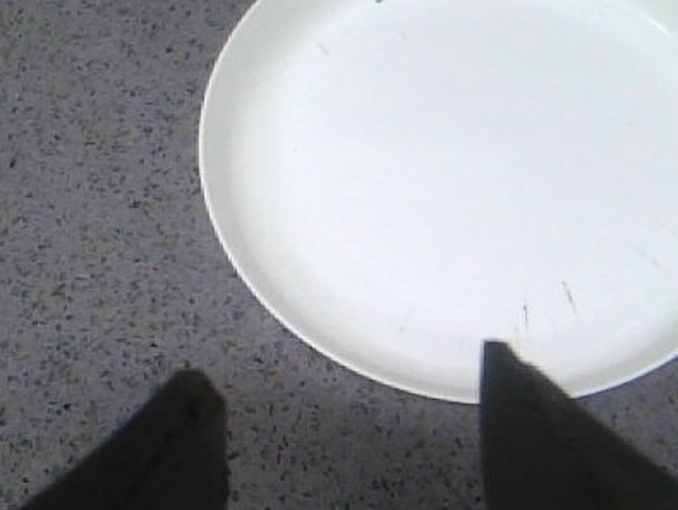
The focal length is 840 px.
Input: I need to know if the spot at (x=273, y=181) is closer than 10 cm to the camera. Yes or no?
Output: No
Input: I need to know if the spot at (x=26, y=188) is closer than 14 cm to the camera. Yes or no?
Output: No
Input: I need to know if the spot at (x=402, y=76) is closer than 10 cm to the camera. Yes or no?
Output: No
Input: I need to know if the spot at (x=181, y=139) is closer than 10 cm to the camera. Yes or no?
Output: No
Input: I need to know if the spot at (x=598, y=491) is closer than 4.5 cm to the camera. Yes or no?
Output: No
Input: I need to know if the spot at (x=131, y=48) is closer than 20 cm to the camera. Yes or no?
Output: No
